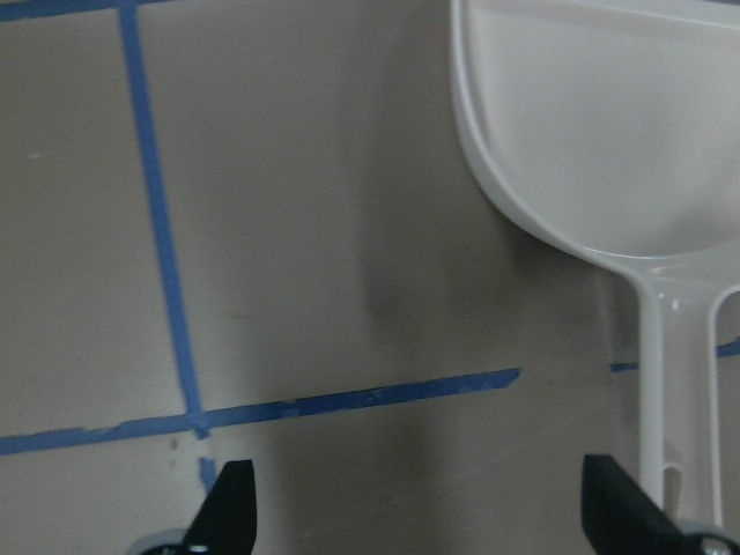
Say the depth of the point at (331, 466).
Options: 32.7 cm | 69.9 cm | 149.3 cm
32.7 cm
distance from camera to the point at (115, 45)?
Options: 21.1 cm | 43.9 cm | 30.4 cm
30.4 cm
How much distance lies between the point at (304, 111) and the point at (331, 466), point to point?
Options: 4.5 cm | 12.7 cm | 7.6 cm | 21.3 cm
21.3 cm
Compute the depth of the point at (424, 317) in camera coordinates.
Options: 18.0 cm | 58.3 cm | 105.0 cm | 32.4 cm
32.4 cm
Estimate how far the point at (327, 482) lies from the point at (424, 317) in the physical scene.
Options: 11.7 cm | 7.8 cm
11.7 cm
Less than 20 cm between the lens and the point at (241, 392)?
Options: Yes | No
No
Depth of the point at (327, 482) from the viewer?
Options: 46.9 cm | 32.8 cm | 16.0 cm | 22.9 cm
32.8 cm
